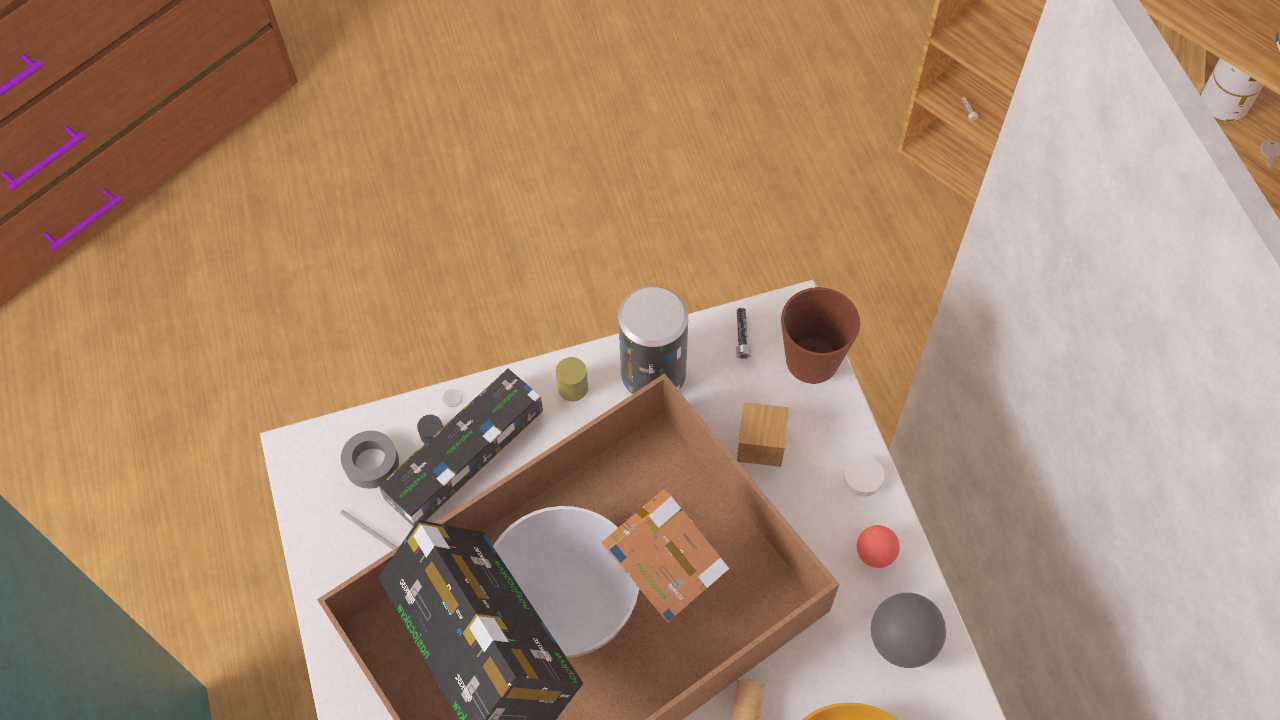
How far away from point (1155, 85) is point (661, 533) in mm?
541

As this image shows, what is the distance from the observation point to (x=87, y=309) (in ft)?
7.48

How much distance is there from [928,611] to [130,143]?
1601 mm

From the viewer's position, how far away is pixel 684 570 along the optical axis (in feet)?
4.02

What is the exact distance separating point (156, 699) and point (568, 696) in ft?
2.60

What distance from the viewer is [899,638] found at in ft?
4.01

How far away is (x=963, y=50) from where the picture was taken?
2.14 metres

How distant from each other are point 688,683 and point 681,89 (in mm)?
1446

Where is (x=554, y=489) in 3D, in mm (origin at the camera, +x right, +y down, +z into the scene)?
(-83, 126, 1353)

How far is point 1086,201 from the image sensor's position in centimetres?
121.8

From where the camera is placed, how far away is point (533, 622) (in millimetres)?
1176

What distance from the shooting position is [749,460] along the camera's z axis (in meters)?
1.36

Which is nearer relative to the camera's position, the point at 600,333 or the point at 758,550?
the point at 758,550

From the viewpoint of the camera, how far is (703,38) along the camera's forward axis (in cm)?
253.8

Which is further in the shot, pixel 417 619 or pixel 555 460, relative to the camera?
pixel 555 460

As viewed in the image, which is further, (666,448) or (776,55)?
(776,55)

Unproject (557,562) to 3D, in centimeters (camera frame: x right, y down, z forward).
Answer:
(-7.8, 19.0, 131.2)
